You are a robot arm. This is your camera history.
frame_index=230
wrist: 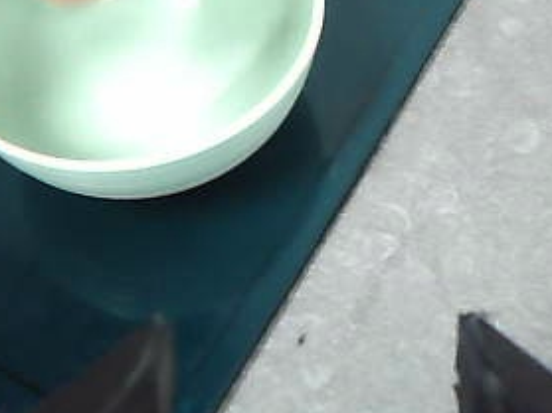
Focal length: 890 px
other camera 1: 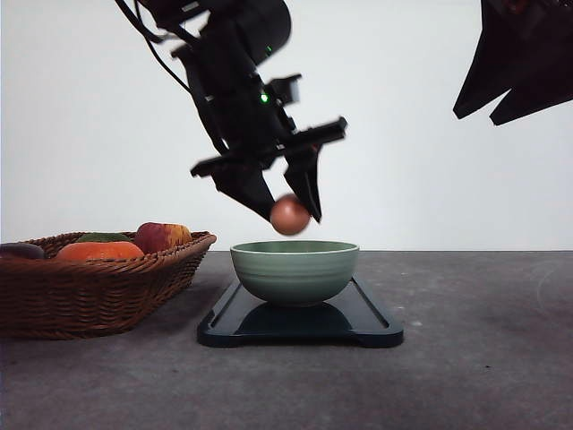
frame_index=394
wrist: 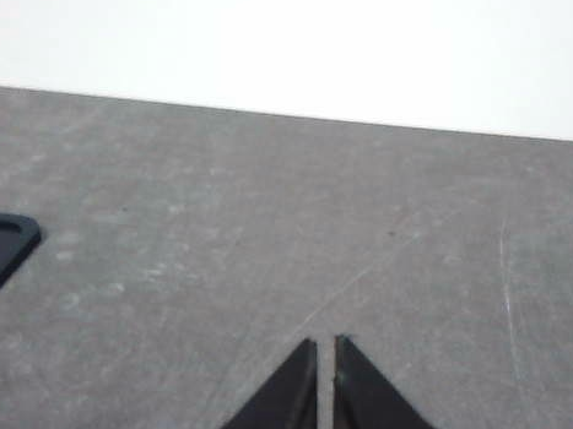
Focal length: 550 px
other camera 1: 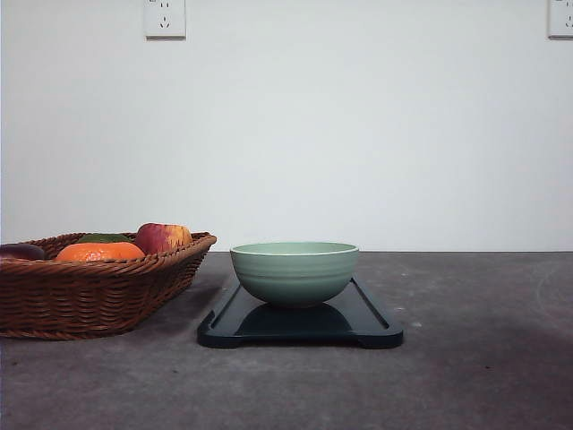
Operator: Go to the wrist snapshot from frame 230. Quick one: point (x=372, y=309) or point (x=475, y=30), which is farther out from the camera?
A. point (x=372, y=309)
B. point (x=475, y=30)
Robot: B.
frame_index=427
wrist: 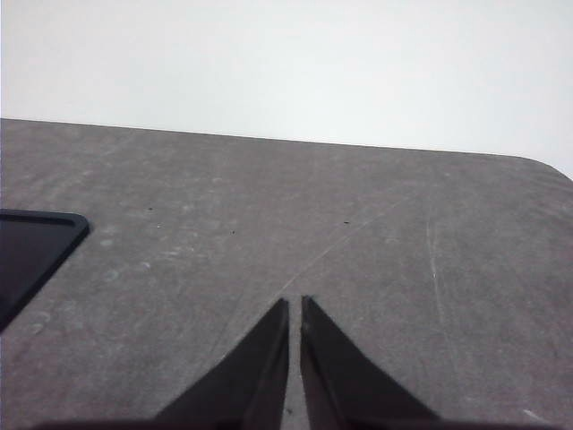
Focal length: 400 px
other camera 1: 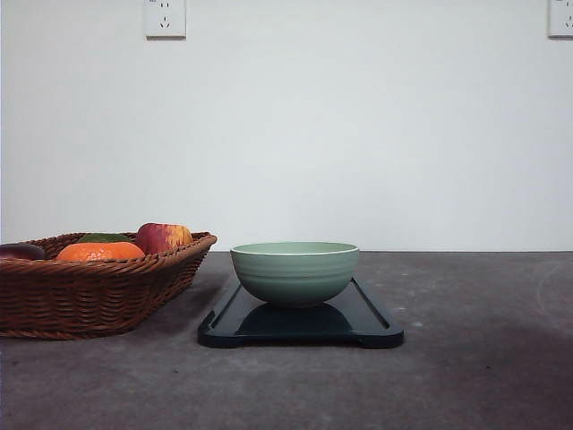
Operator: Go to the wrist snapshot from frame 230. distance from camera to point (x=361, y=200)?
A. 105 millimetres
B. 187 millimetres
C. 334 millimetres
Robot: C.
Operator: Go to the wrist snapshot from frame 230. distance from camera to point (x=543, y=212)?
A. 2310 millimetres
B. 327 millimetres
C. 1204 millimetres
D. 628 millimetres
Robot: B.
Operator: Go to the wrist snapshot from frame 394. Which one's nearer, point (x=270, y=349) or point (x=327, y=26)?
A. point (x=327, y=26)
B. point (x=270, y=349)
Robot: B.
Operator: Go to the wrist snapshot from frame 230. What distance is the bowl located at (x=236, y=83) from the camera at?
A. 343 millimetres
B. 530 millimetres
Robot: A.
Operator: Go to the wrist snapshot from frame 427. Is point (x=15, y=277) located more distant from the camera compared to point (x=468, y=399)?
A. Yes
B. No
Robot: A.
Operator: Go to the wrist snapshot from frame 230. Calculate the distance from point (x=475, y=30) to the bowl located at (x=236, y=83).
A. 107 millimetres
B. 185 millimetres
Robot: A.
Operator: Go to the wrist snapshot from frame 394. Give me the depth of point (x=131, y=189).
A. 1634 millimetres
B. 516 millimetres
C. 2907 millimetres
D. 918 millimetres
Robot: B.
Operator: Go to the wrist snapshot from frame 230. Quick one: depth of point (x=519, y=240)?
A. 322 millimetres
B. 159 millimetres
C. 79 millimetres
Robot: A.
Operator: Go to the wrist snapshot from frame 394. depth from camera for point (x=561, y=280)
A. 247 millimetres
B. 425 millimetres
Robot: B.
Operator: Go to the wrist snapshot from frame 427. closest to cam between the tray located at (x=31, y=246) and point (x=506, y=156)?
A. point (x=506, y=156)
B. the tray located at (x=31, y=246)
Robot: B.
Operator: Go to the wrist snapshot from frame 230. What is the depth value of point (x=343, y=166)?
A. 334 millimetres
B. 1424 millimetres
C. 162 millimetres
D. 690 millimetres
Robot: A.
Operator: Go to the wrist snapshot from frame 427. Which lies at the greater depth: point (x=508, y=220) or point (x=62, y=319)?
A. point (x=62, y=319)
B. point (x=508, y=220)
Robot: B.
